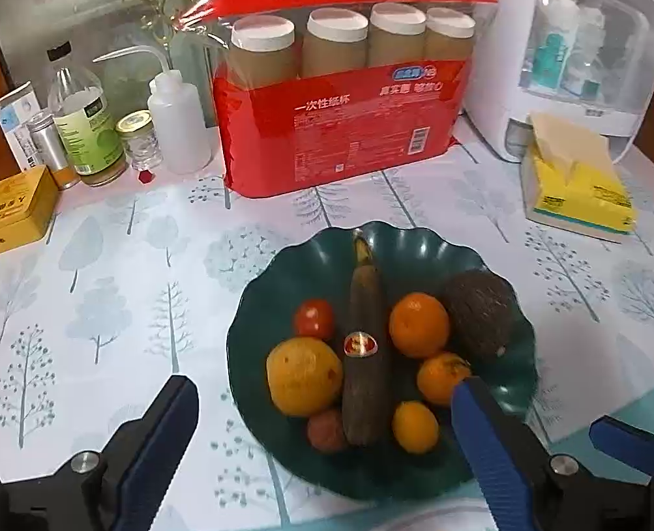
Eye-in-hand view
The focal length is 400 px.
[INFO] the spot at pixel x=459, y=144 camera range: 51.1 cm
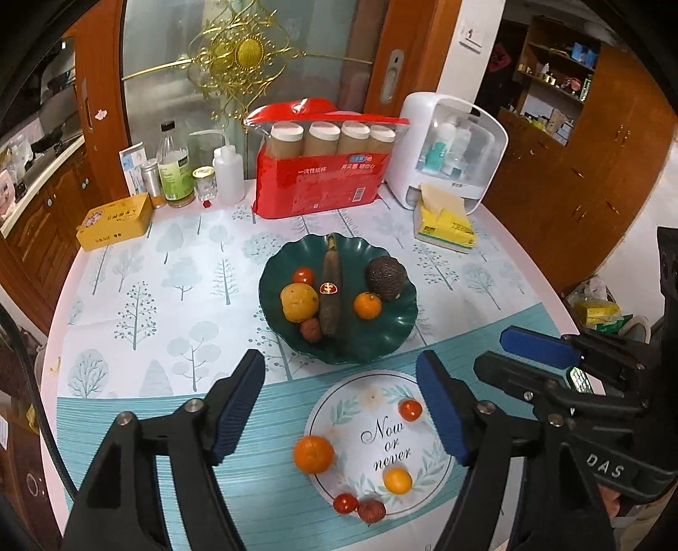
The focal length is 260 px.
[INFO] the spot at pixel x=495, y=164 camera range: 51.9 cm
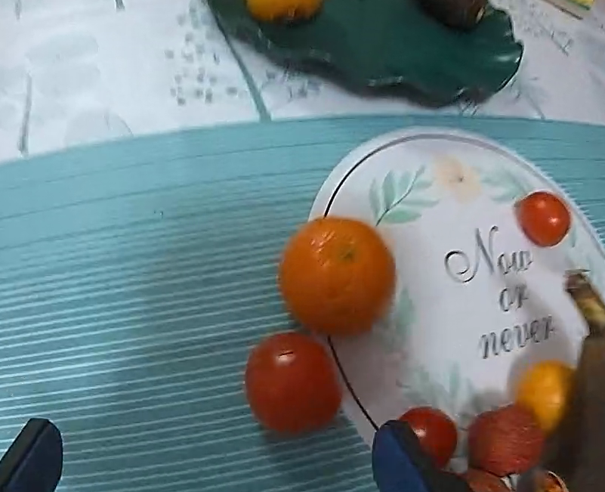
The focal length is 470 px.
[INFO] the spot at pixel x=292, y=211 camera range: 21.4 cm
